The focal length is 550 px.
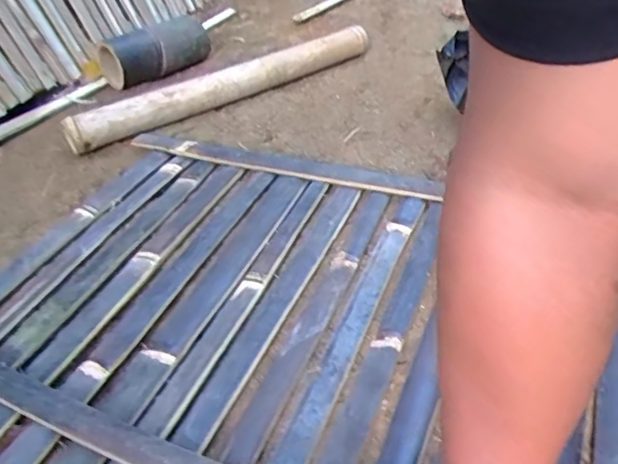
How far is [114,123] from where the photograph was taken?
88.4 cm

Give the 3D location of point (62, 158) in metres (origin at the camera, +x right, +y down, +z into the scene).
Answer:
(-0.412, -0.124, 0.911)

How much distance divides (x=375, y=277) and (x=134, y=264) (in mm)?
284

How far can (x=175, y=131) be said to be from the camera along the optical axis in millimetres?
932

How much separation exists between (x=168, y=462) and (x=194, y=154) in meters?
0.503

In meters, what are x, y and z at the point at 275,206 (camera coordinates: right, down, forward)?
(-0.043, -0.033, 0.706)

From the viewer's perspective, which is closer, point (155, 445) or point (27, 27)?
point (155, 445)

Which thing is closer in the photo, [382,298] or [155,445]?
[155,445]

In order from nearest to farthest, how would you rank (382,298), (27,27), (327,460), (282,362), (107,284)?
(327,460) < (282,362) < (382,298) < (107,284) < (27,27)

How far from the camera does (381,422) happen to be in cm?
46.9

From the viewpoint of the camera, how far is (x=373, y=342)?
1.710 feet

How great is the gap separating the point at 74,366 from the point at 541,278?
470mm

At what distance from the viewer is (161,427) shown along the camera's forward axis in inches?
18.69

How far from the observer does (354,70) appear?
1.055 m

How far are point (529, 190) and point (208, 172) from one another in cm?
60.1

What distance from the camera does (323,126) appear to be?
2.897ft

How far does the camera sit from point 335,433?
45.6cm

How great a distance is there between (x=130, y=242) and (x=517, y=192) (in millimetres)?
544

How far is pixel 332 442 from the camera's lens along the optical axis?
0.451m

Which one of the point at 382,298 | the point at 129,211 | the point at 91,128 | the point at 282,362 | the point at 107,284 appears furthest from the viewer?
the point at 91,128

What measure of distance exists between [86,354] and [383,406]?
0.305 metres

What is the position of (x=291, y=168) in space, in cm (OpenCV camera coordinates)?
(-2.5, -9.1, 78.2)

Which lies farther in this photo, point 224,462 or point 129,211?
point 129,211
